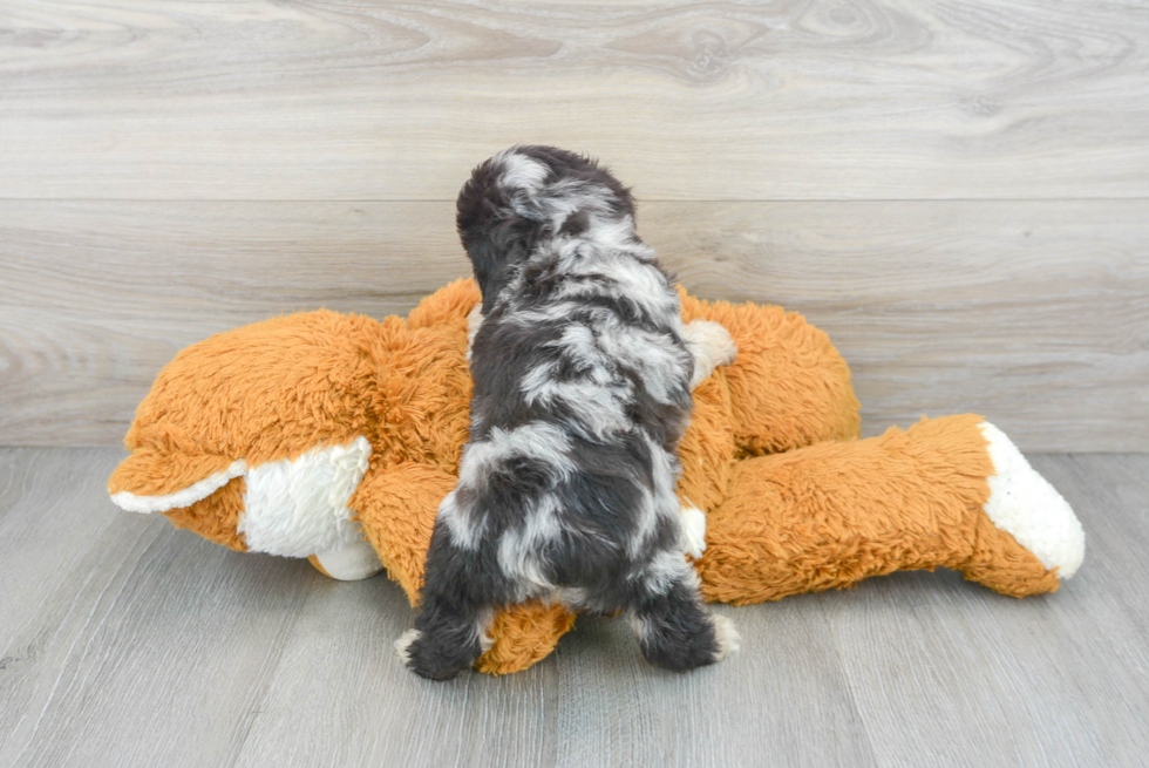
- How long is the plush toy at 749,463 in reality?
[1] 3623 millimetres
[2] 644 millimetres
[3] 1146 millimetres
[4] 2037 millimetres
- [2]
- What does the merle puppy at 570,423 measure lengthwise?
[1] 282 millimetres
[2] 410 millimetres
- [1]
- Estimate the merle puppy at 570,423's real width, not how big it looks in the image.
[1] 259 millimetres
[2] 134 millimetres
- [2]
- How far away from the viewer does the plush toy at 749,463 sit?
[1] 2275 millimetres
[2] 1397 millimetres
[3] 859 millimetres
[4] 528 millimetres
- [3]
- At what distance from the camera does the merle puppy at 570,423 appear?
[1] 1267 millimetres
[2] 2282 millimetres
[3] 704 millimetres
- [3]
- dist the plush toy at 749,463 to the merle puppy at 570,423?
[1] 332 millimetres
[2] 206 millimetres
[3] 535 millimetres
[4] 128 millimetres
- [2]
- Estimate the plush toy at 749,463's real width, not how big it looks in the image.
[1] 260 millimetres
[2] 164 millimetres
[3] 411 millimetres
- [1]
